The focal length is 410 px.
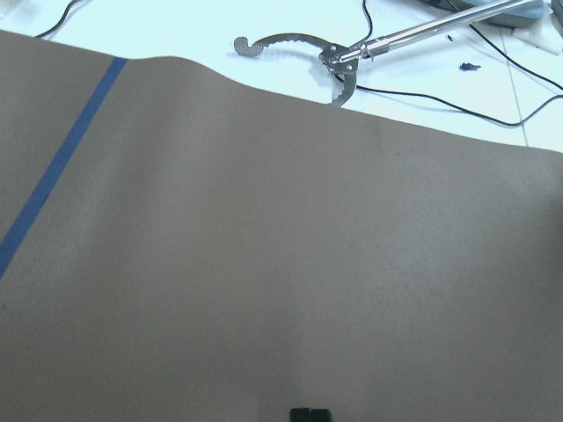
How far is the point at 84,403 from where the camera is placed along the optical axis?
18.6 centimetres

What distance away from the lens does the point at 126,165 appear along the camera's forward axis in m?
0.258

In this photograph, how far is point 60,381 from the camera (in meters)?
0.189

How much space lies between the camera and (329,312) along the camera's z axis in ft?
0.738

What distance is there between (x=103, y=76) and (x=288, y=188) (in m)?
0.161

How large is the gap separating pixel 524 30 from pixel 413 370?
0.594m

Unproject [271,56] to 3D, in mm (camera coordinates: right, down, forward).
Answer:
(-13, -190, 497)

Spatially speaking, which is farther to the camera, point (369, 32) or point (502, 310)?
point (369, 32)

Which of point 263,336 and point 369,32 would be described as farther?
point 369,32

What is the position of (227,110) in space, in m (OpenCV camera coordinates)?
(-0.039, -0.074, 0.295)

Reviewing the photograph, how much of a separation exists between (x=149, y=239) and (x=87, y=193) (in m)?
0.049

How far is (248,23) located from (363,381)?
0.467 metres

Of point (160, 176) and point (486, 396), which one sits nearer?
point (486, 396)

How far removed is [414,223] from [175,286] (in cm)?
15.3

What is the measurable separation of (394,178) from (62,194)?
0.693 feet

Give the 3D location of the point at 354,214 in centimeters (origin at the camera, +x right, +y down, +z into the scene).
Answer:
(4.6, 0.0, 26.2)

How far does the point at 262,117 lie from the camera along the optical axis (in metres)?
0.296

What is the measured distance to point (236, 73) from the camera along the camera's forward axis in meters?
0.473

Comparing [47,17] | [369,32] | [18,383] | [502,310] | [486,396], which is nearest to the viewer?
[18,383]

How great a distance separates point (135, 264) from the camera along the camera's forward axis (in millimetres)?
224

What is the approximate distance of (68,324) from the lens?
0.203 m

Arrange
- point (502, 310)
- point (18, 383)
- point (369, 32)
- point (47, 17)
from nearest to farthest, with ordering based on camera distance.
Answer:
point (18, 383), point (502, 310), point (47, 17), point (369, 32)

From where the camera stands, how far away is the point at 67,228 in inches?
9.06
